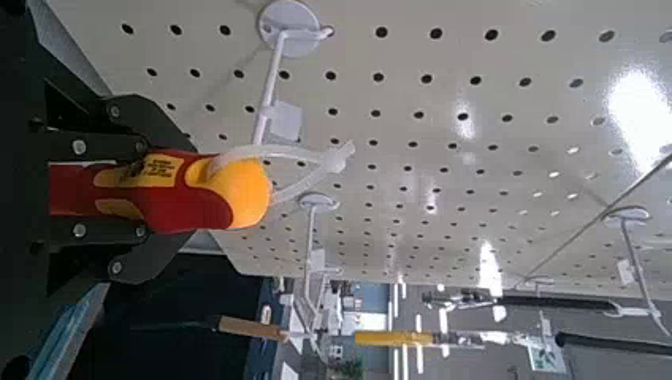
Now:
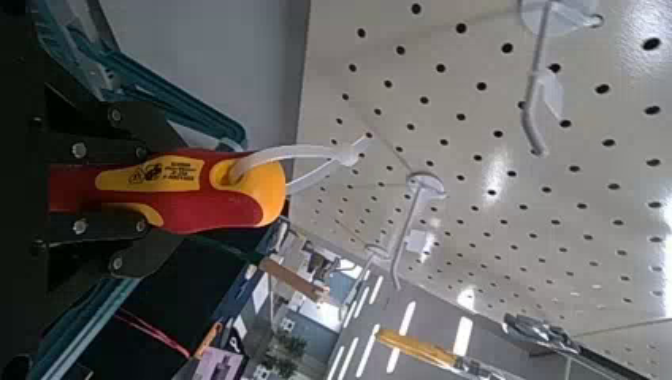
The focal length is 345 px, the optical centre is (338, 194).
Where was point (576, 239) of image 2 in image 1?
[464, 197]
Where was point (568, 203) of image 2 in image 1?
[432, 172]
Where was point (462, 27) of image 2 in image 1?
[239, 73]
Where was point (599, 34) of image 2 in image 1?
[339, 38]
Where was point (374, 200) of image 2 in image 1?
[289, 230]
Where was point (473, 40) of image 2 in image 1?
[250, 81]
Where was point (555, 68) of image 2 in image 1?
[331, 76]
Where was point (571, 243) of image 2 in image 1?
[462, 201]
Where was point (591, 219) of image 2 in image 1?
[460, 177]
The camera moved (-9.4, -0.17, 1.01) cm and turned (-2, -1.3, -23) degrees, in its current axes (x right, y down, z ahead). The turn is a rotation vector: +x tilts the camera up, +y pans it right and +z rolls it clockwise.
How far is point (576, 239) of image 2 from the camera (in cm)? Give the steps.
Match in image 1: (464, 197)
Lens distortion: small
With the camera's turn undone = (464, 197) rotated by (2, 1.3, 23) degrees = (464, 236)
Parallax in x = 464 - 576 = -112 px
Pixels from centre = 464 - 338 = 126 px
Depth = (focal length * move right - pixels from centre * move ahead) / parallax = (345 * (-9.4) - 126 * 1.01) / (-112) = (-3243 - 127.26) / (-112) = -3370.26 / (-112) = 30.1 cm
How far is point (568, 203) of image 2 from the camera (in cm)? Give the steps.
Match in image 1: (432, 172)
Lens distortion: small
With the camera's turn undone = (432, 172) rotated by (2, 1.3, 23) degrees = (444, 200)
Parallax in x = 444 - 568 = -124 px
Pixels from centre = 444 - 338 = 106 px
Depth = (focal length * move right - pixels from centre * move ahead) / parallax = (345 * (-9.4) - 106 * 1.01) / (-124) = (-3243 - 107.06) / (-124) = -3350.06 / (-124) = 27.0 cm
